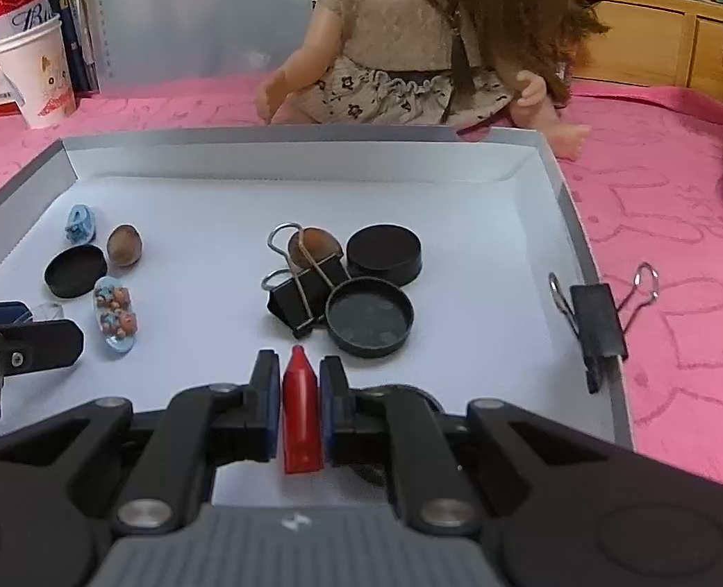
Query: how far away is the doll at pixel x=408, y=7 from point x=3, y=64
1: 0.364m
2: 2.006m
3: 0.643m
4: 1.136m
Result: 1
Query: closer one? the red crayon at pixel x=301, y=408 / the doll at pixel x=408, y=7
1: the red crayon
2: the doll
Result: 1
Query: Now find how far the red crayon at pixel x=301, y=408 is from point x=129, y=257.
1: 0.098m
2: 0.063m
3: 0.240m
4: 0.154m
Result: 4
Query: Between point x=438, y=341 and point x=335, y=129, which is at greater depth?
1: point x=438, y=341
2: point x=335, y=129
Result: 2
